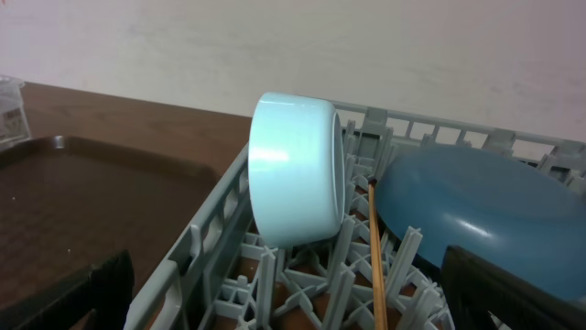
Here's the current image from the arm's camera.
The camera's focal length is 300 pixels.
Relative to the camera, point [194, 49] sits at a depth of 58.3 cm.
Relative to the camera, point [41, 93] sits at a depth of 62.0 cm.
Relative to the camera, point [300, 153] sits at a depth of 17.8 cm.
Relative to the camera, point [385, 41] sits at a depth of 52.3 cm.
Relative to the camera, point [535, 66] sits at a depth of 50.5 cm.
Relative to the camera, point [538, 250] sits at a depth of 21.6 cm.
